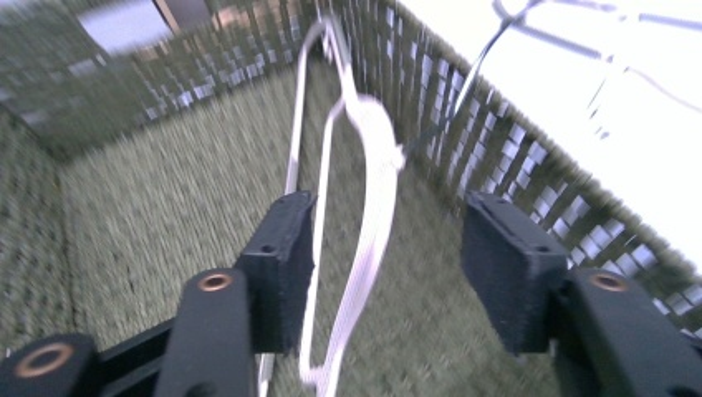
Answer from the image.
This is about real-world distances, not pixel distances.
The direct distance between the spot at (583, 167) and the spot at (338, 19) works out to 214 millimeters.
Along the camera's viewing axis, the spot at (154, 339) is 65 millimeters out.
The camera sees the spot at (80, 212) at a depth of 276 millimeters.
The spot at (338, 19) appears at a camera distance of 276 millimeters.
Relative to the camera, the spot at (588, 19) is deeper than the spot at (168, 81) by 53 millimeters.
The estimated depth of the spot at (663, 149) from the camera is 269 millimeters.
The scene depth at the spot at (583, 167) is 133 millimeters.
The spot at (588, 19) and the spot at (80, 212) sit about 486 millimeters from each other.
